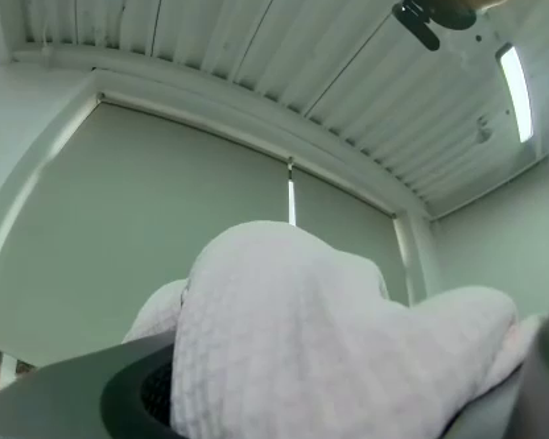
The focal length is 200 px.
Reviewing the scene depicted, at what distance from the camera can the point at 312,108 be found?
1802mm

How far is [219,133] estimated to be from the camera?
157.3cm

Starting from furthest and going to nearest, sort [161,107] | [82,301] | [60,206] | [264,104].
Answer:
[264,104] > [161,107] > [60,206] > [82,301]

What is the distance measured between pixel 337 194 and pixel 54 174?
242.1 cm

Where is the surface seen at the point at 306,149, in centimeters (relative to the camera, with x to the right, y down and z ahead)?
(31.8, -65.9, 187.5)

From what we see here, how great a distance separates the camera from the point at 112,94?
1.120 meters

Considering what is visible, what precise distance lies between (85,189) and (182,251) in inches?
28.03

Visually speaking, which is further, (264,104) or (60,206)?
(264,104)

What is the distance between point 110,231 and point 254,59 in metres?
1.642

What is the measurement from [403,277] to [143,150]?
298.2 centimetres

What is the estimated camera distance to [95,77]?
0.962m

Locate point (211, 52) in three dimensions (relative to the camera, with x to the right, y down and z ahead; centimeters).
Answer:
(-42.8, -135.1, 127.6)

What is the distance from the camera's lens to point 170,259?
38.66 inches

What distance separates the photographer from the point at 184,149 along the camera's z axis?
1.344m

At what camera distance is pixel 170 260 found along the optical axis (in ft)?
3.210

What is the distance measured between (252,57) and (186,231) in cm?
144.8

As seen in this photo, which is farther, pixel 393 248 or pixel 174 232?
pixel 393 248

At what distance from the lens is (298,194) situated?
5.925ft

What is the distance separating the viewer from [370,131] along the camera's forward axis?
2.009 m

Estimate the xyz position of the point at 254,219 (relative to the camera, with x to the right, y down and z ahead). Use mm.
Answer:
(-143, 0, 1416)

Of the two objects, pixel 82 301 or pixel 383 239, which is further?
pixel 383 239

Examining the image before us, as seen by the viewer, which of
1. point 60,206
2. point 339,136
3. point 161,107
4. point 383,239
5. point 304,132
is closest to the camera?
point 60,206

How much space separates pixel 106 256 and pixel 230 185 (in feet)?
3.120
